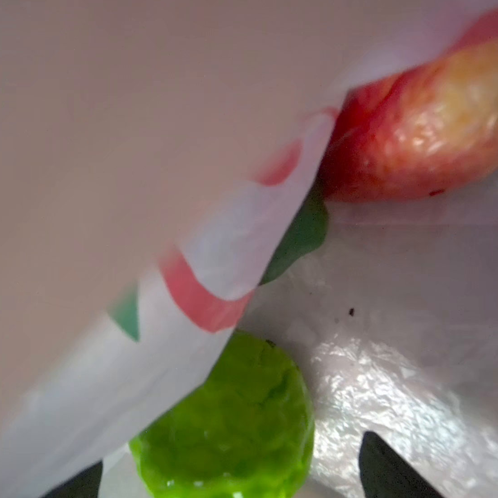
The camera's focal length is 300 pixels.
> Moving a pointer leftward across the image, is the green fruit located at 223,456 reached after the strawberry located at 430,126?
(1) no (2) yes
(2)
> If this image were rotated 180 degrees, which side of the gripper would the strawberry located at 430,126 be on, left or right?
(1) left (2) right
(1)
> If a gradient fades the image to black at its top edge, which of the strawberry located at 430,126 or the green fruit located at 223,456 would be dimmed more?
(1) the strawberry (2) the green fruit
(1)
